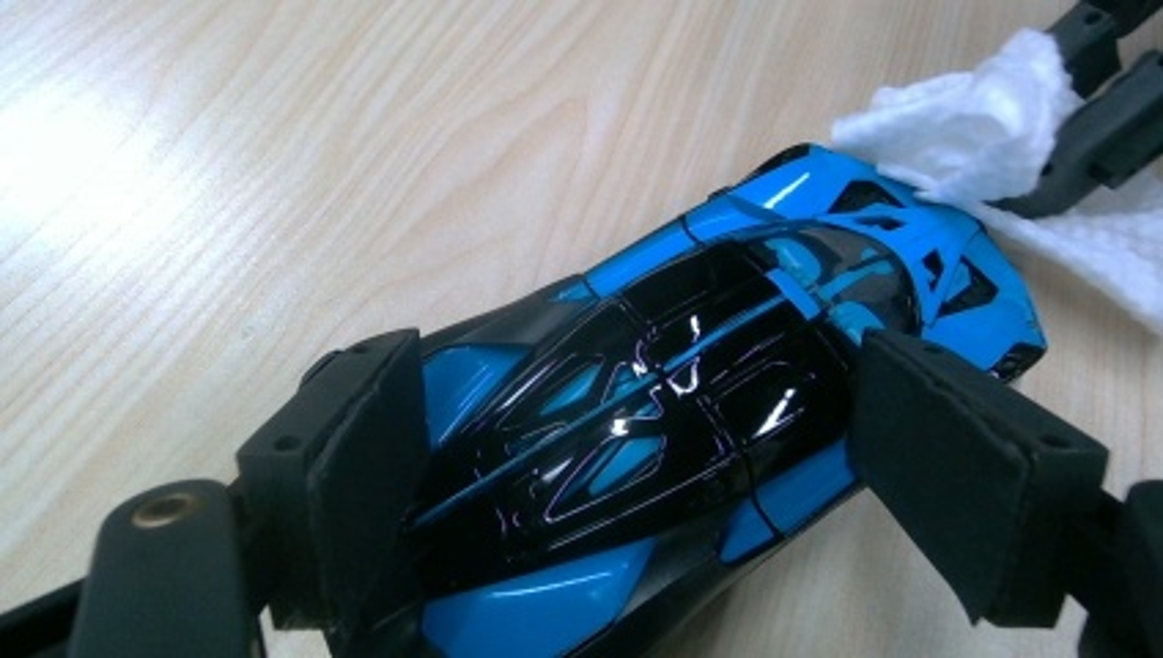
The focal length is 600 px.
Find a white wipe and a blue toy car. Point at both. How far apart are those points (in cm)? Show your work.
White wipe: at (955, 132), depth ≈ 11.5 cm
Blue toy car: at (640, 396), depth ≈ 10.0 cm
Gap across the image ≈ 8.0 cm
Depth gap = 11.5 − 10.0 = 1.5 cm
Straight-line distance = √(gap across the image² + depth gap²) = √(8.0² + 1.5²) = 8.1 cm
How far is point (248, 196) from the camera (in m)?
0.165
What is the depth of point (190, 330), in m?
0.145
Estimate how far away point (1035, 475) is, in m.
0.058
